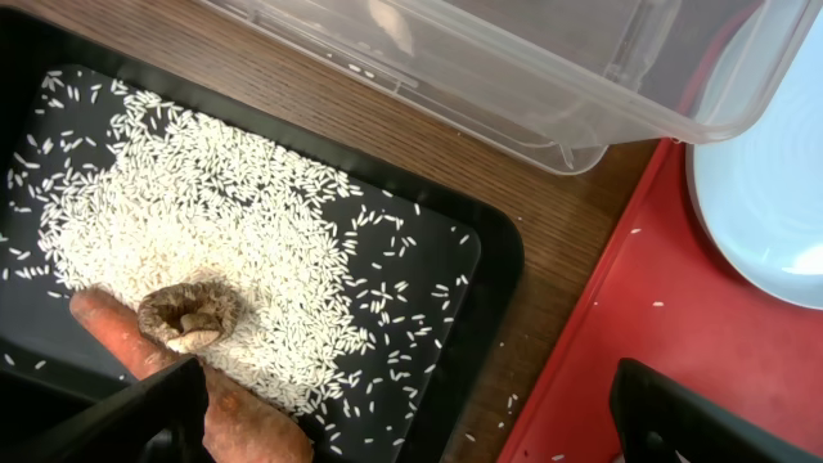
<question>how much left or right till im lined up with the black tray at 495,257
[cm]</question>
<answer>Right by 4.7 centimeters</answer>
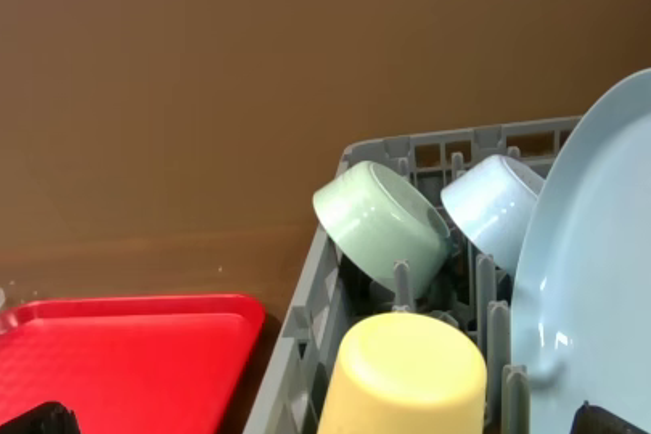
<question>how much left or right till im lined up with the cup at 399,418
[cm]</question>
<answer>Right by 2.6 centimeters</answer>
